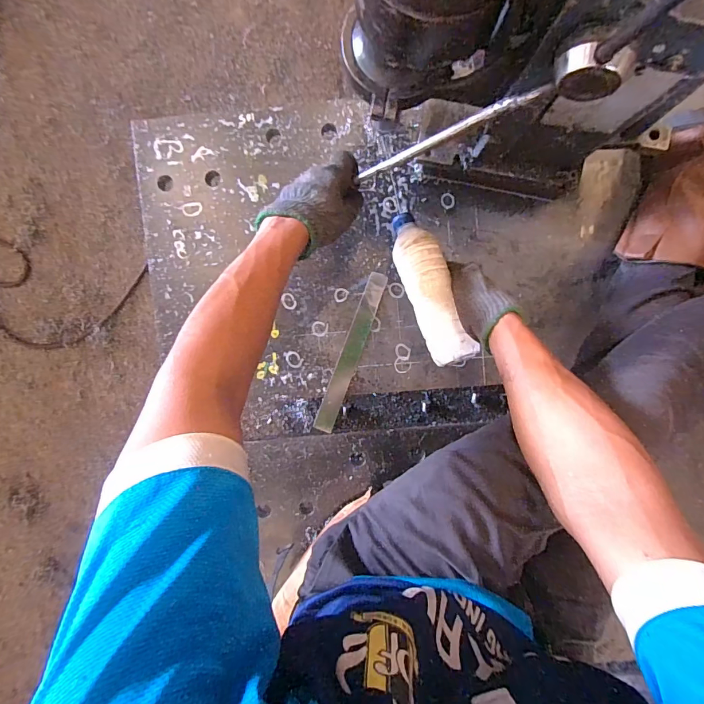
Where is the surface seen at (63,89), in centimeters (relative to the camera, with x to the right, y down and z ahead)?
(-105.2, -95.6, 147.1)

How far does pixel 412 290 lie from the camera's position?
0.552 meters

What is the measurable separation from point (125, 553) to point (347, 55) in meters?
0.508

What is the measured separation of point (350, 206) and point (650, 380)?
376 mm

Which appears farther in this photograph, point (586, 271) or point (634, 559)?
point (586, 271)

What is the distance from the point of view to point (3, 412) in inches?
60.34

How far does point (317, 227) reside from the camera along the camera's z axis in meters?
0.458

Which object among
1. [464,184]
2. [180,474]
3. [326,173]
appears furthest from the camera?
[464,184]

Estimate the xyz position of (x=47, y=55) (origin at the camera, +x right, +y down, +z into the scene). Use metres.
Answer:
(-1.101, -1.072, 1.459)

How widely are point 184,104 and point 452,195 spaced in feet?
4.139

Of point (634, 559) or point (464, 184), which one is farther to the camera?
point (464, 184)

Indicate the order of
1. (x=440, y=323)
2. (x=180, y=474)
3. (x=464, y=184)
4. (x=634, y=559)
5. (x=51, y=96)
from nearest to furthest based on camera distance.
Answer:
(x=180, y=474) < (x=634, y=559) < (x=440, y=323) < (x=464, y=184) < (x=51, y=96)

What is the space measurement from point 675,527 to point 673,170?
525 mm

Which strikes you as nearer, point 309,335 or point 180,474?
point 180,474

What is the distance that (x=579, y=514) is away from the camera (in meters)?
0.309

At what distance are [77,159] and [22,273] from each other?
1.528ft

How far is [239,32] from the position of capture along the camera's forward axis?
4.665ft

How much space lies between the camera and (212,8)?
1.436 metres

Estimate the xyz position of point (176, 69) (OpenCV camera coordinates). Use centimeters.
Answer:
(-62.6, -101.1, 144.4)

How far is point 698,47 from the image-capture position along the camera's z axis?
1.061 feet

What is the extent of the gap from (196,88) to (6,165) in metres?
0.766

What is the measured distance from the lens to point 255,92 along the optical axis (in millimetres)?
1426

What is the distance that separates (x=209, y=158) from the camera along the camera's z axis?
66.2 cm
